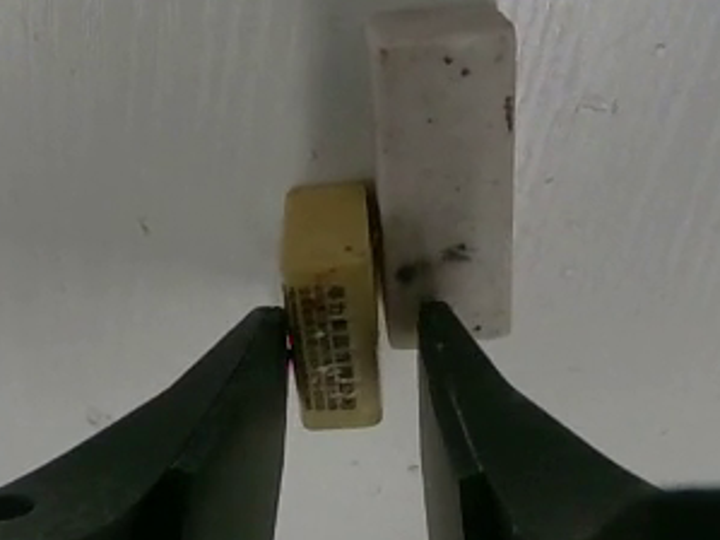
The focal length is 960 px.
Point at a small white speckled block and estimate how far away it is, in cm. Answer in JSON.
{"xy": [441, 61], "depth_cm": 13.3}
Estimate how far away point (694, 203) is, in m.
0.163
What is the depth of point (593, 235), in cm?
16.4
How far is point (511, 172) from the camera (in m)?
0.143
